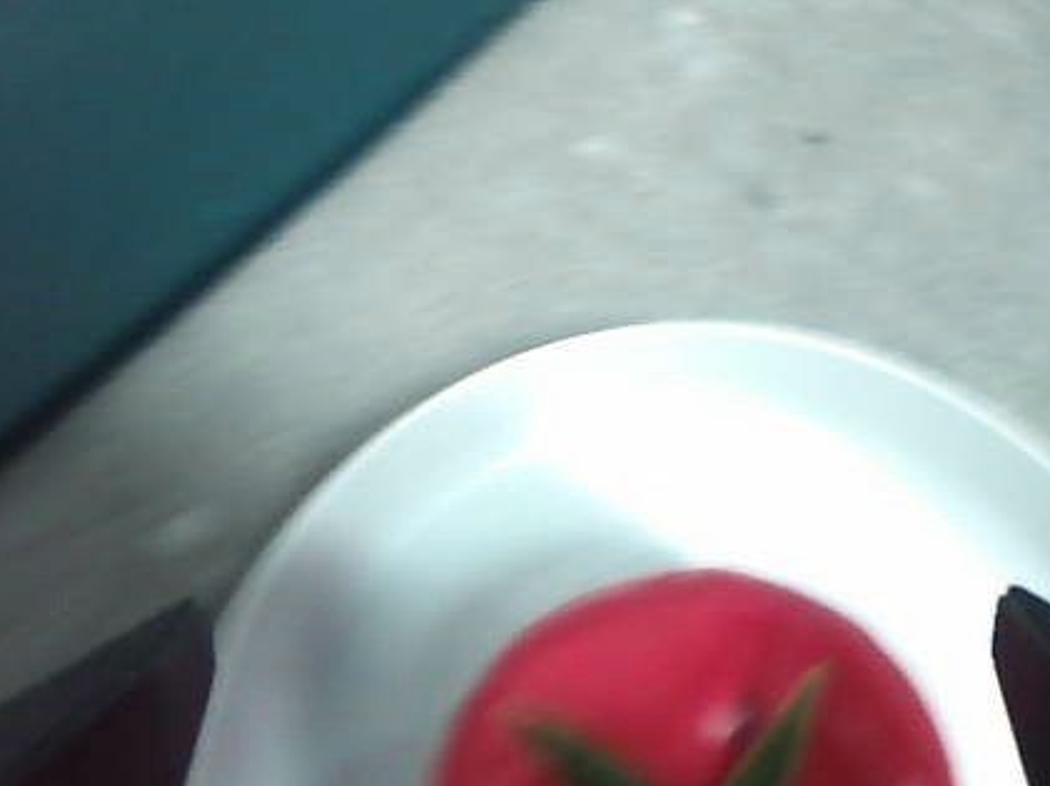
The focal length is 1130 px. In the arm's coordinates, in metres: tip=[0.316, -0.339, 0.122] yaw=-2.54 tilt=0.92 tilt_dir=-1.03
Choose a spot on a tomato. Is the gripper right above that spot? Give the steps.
Tomato: at (694, 777)
Going straight down, the gripper lands at: (597, 712)
Offset right in the image ≈ 0.013 m
Offset up in the image ≈ -0.009 m
Image right, in the arm's axes = (cos(yaw), sin(yaw)) = (cos(-2.54), sin(-2.54)) = (-0.824, -0.566)
Image up, in the arm's axes = (-sin(yaw), cos(yaw)) = (0.566, -0.824)
Move = offset right · image right + offset up · image up = 0.013 · (-0.824, -0.566) + (-0.009) · (0.566, -0.824) = (-0.016, 0.000) m
New position = tip + move = (0.316, -0.339) + (-0.016, 0.000) = (0.300, -0.339) m
Length of the move = √((-0.016)² + 0.000²) = 0.016 m
Lined up (within 0.02 m)? 0.016 < 0.02, so yes
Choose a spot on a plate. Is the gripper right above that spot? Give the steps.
Plate: at (614, 455)
Going straight down, the gripper lands at: (597, 712)
Offset right in the image ≈ 0.006 m
Offset up in the image ≈ 0.064 m
Image right, in the arm's axes = (cos(yaw), sin(yaw)) = (cos(-2.54), sin(-2.54)) = (-0.824, -0.566)
Image up, in the arm's axes = (-sin(yaw), cos(yaw)) = (0.566, -0.824)
Move = offset right · image right + offset up · image up = 0.006 · (-0.824, -0.566) + 0.064 · (0.566, -0.824) = (0.031, -0.056) m
New position = tip + move = (0.316, -0.339) + (0.031, -0.056) = (0.347, -0.395) m
Length of the move = √(0.031² + (-0.056)²) = 0.064 m
Lined up (within 0.02 m)? 0.064 ≥ 0.02, so no
